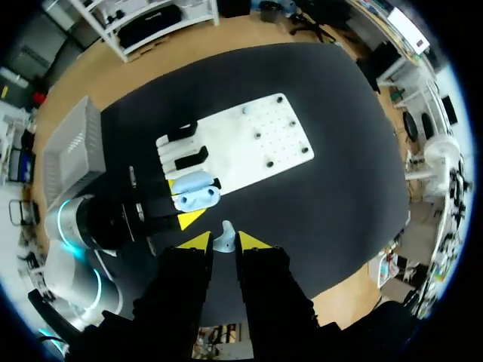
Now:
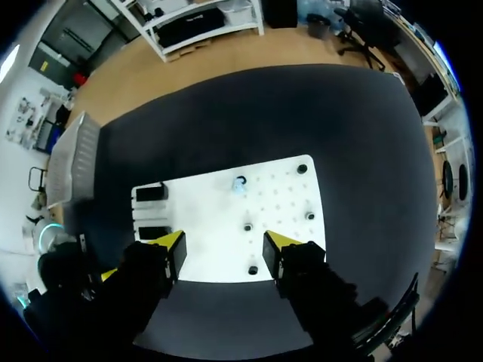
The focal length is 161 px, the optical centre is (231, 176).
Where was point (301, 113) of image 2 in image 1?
[271, 72]
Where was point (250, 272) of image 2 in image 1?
[268, 166]
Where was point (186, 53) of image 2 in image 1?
[146, 51]
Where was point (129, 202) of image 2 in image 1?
[155, 151]
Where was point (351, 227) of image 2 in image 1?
[320, 130]
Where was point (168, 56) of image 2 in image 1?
[129, 56]
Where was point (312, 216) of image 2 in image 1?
[293, 123]
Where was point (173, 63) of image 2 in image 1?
[134, 62]
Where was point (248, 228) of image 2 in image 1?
[258, 135]
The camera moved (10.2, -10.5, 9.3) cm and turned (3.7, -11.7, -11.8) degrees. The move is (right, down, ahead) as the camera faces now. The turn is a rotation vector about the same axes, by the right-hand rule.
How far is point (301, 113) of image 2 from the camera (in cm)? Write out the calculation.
In image 1: (271, 72)
Lens distortion: too large to triangulate
Depth ≈ 21.2 cm
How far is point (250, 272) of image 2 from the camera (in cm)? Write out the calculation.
In image 1: (268, 166)
Lens distortion: too large to triangulate
Depth ≈ 17.7 cm
